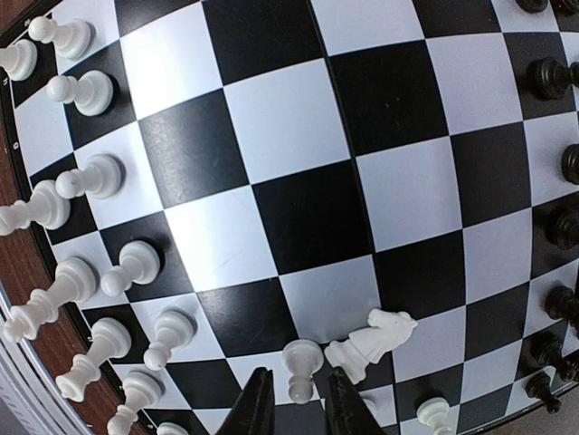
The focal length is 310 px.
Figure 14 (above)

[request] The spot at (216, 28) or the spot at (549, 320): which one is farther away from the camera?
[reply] the spot at (549, 320)
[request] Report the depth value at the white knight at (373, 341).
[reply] roughly 4.0 inches
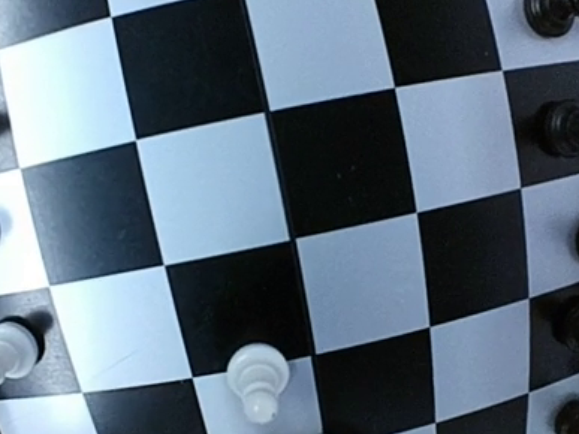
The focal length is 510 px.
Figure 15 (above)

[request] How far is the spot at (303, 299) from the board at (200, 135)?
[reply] roughly 1.9 inches
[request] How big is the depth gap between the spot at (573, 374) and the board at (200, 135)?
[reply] roughly 0.9 inches
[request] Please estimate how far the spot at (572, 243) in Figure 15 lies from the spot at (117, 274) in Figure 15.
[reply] roughly 5.0 inches
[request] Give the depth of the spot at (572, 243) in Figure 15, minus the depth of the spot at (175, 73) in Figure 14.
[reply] 1.9 inches
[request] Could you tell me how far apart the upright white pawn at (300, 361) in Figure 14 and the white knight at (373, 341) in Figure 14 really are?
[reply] roughly 1.0 inches
